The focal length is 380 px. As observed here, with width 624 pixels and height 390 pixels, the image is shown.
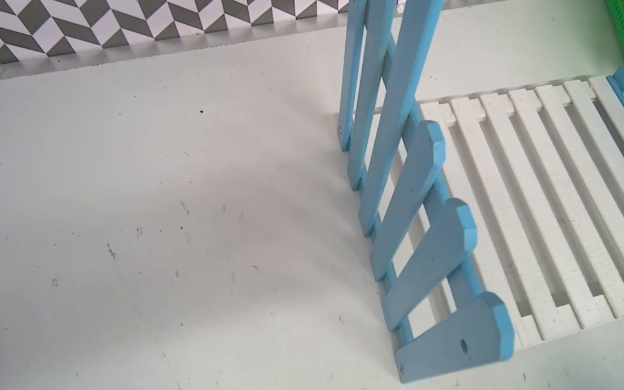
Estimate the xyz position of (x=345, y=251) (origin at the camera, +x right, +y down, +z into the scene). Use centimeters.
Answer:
(3.0, 4.4, 31.3)

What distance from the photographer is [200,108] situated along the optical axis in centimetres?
37.6

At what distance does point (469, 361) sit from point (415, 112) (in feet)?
0.353

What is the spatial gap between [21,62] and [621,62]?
644 millimetres

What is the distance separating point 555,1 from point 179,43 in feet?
1.479

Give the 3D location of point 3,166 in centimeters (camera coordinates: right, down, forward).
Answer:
(-26.4, -2.3, 34.7)

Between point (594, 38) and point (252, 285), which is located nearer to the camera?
point (252, 285)

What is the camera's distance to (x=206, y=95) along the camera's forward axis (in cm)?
38.3

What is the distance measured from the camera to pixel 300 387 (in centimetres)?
27.2

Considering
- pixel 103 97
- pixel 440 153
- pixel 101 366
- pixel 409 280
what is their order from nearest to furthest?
pixel 440 153
pixel 409 280
pixel 101 366
pixel 103 97

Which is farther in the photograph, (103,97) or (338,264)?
(103,97)

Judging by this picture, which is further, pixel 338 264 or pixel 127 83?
pixel 127 83

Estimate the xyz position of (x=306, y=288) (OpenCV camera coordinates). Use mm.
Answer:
(-2, 69, 300)

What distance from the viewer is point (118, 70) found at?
395mm

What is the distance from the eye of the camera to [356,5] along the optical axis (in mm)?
236

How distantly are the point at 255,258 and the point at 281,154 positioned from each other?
9.5 cm

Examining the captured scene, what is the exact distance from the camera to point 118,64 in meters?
0.398

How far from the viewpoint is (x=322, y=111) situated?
377 mm

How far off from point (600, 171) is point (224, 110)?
14.52 inches

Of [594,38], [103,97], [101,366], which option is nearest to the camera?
[101,366]

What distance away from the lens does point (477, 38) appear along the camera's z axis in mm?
418

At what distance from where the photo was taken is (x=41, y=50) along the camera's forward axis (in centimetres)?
39.6

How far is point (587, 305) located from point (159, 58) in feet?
1.474
